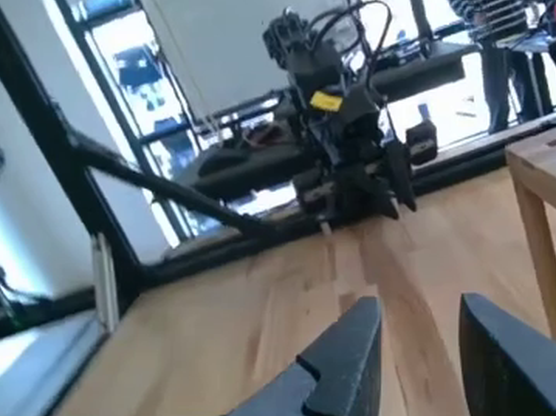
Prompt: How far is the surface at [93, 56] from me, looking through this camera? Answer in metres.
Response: 3.650

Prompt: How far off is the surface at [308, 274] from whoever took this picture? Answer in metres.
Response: 0.639

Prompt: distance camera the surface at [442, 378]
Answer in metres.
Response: 0.360

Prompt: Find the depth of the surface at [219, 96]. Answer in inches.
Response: 135.3

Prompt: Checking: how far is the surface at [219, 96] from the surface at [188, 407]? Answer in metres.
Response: 3.111

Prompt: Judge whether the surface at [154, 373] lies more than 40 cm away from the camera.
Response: Yep.

